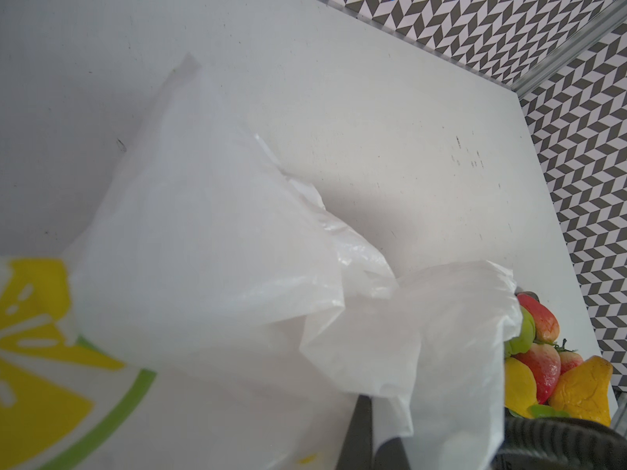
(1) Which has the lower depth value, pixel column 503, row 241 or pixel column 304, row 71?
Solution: Pixel column 304, row 71
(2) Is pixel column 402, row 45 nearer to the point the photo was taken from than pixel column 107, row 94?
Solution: Nope
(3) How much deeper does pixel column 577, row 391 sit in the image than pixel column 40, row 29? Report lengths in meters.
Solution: 0.044 m
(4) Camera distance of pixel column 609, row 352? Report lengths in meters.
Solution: 0.496 m
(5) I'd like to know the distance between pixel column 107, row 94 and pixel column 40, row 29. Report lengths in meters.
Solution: 0.051 m
